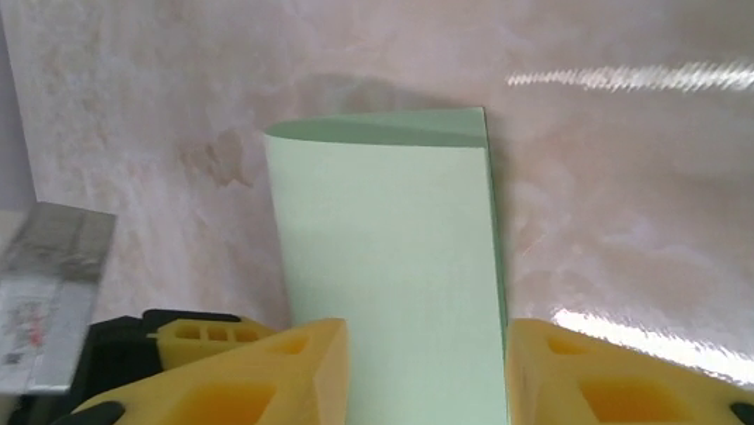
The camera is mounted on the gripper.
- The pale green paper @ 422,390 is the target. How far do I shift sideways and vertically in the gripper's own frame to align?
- 1 millimeter left, 72 millimeters down
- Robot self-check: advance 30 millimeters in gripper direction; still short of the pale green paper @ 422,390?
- yes
